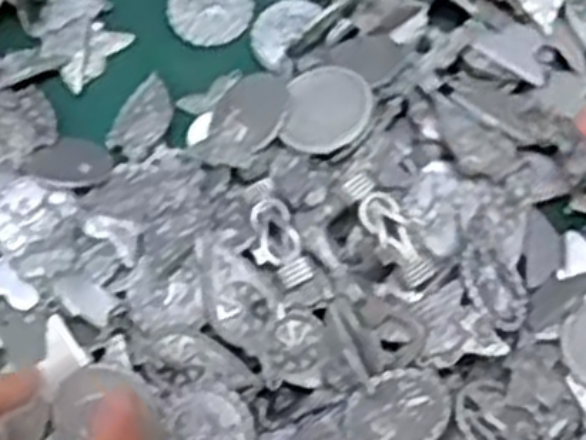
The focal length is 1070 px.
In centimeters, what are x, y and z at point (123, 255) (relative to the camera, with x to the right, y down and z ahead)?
(-6.5, 1.4, 40.8)

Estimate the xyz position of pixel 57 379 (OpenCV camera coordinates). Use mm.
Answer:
(-85, 57, 381)

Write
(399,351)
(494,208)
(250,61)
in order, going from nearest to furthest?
(399,351)
(494,208)
(250,61)

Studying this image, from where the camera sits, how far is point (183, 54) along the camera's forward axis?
478 millimetres

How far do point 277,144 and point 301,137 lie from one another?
10 millimetres

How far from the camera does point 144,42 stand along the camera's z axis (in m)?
0.482

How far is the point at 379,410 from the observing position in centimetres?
37.1

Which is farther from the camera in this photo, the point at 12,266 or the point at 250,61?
the point at 250,61

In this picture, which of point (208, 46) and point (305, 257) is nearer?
point (305, 257)

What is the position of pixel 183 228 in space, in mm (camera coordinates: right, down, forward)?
(-42, 3, 407)

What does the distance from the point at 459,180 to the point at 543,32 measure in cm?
8.0

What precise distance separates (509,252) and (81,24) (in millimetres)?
216

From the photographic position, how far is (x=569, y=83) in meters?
0.463

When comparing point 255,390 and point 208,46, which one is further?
point 208,46

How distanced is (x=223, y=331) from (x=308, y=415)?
4.5 centimetres

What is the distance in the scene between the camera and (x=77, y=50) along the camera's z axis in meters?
0.478

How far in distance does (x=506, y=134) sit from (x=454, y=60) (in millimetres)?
40

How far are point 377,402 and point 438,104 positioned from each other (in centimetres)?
13.0

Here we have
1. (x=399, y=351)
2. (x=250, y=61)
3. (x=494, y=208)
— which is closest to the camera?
(x=399, y=351)

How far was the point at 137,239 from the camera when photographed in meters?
0.409

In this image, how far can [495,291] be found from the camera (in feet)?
1.291

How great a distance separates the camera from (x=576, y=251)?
0.419 metres

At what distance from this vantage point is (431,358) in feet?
1.255
